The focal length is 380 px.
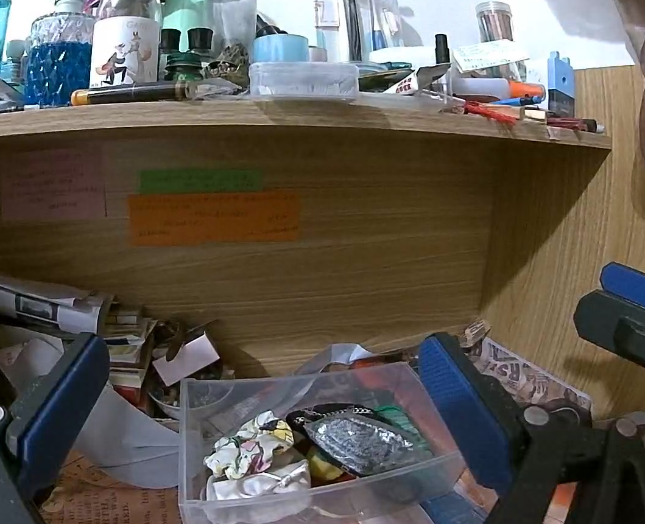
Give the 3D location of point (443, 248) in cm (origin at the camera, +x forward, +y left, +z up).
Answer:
(54.2, -18.2, 1.8)

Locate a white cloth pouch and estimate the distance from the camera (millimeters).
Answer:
(259, 485), 255 millimeters

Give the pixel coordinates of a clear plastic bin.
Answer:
[198, 491]

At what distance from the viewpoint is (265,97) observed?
0.196m

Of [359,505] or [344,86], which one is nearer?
[344,86]

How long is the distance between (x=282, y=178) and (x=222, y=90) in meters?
0.234

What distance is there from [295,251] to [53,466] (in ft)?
1.369

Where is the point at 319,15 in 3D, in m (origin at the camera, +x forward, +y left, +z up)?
(0.355, -0.006, 0.275)

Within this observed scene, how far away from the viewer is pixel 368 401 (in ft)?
1.513

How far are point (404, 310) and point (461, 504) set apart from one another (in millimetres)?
308

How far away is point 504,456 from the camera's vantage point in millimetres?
66

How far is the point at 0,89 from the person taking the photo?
179mm

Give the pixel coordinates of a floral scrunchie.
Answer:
(250, 445)

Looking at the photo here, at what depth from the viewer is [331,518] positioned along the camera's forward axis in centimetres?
26.4

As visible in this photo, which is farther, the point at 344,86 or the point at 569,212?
the point at 569,212

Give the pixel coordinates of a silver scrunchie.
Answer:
(359, 439)

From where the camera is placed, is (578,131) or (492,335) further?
(492,335)

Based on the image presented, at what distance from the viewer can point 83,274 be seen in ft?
1.282

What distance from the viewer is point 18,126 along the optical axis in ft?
0.518

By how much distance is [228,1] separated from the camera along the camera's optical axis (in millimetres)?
269

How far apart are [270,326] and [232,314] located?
0.055 m
